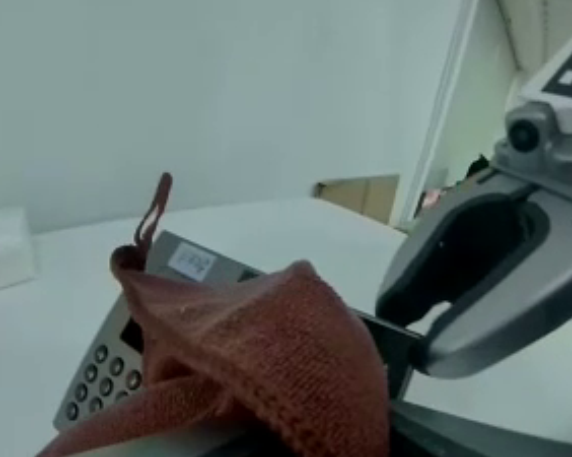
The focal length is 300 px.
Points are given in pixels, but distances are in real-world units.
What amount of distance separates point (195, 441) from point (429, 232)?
15.1cm

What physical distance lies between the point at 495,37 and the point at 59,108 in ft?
11.190

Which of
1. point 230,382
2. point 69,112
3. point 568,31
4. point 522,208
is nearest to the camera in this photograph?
point 230,382

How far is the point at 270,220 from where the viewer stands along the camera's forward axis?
0.506 metres

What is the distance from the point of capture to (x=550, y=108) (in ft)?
0.359

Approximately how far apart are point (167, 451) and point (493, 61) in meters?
3.699

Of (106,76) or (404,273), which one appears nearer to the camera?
(404,273)

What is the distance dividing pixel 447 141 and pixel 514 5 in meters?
1.629

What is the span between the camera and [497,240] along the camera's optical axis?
0.488 ft

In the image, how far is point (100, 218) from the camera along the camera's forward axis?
0.503m

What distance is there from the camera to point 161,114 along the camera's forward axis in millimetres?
518

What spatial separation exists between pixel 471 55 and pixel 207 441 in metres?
2.806

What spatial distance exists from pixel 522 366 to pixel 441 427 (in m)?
0.304

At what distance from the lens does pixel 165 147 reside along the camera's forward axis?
550 mm

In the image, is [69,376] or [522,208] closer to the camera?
[522,208]

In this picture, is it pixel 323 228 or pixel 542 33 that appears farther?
pixel 542 33

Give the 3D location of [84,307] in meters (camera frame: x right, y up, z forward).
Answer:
(-0.190, -0.070, 0.259)

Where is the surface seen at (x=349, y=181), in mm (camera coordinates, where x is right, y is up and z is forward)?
(221, 166, 1051)

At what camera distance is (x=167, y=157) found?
56.0 cm

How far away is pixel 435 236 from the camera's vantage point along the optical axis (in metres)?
0.156

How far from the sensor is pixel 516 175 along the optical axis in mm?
137

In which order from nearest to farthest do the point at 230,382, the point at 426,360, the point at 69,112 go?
the point at 230,382 → the point at 426,360 → the point at 69,112

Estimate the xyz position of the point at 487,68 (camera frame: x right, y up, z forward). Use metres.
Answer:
(1.892, 1.611, 2.421)
